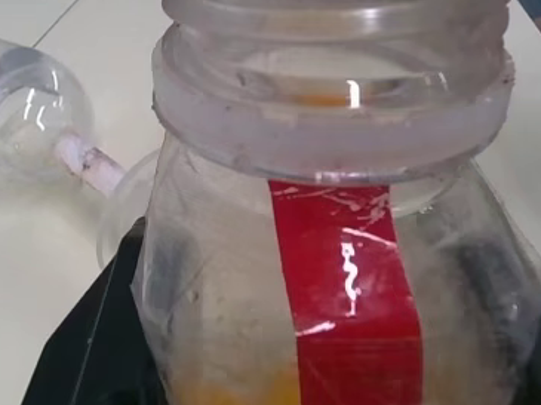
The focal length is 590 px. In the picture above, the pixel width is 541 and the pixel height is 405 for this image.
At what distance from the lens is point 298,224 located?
62 mm

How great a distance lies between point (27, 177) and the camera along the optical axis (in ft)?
0.921

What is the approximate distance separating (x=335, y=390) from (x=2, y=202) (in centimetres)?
28.3

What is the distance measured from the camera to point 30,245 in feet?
0.905

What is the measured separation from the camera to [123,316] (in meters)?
0.067

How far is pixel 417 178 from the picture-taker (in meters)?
0.062

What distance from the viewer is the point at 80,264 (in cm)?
26.5

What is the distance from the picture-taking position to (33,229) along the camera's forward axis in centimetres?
28.4

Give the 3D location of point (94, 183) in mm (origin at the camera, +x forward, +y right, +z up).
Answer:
(250, -76, 8)

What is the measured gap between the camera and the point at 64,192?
12.05 inches

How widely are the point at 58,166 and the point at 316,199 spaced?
0.768 ft

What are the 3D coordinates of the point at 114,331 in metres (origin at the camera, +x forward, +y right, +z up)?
(0.066, -0.017, -0.014)

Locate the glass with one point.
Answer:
(21,107)

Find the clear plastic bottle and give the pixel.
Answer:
(340, 257)
